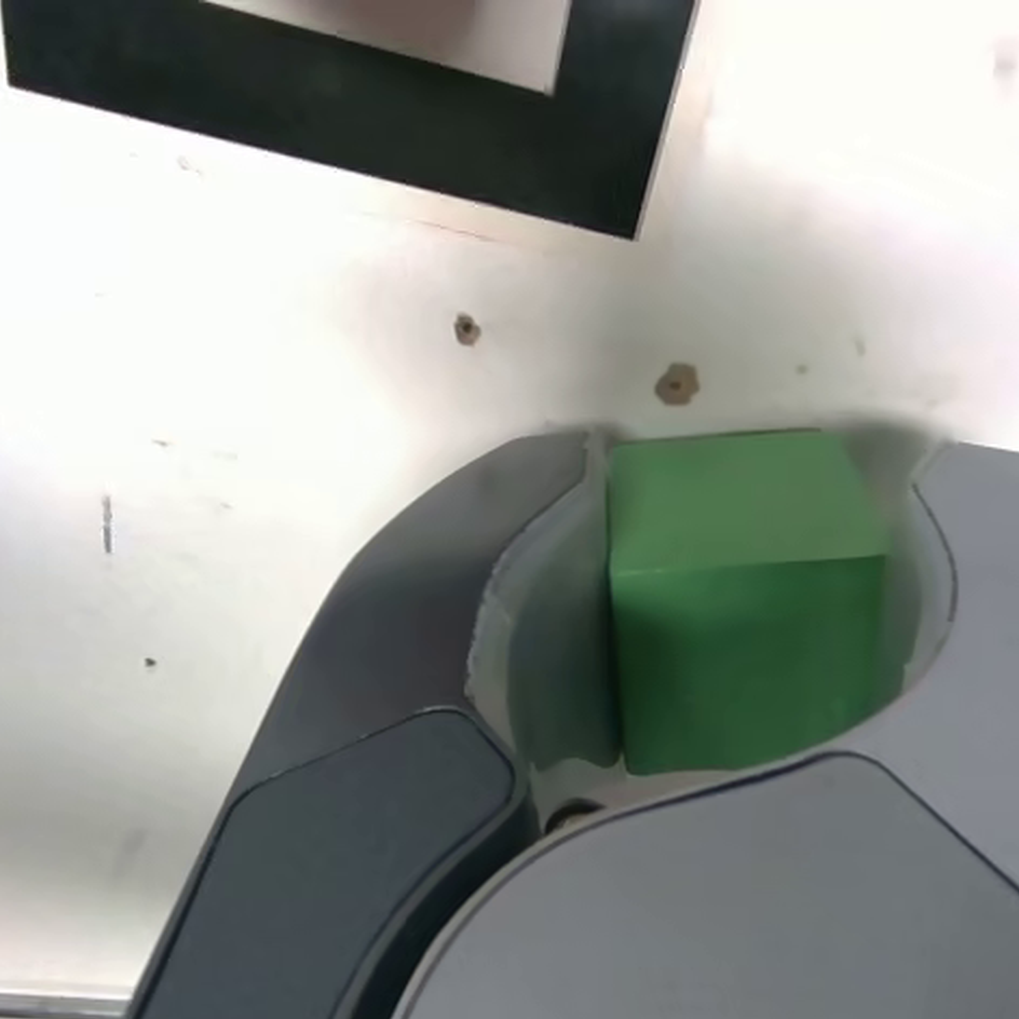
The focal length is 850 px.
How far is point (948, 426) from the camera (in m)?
0.16
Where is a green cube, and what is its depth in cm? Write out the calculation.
Location: (745, 538)
Edges: (611, 609), (881, 592)
Apparent size = √((881 − 611)² + (609 − 592)²) = 271 px
True size ≈ 3.7 cm
Depth = focal length × true size ÷ apparent size = 850 × 3.7 ÷ 271 = 11.6 cm
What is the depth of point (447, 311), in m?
0.14
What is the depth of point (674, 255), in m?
0.14
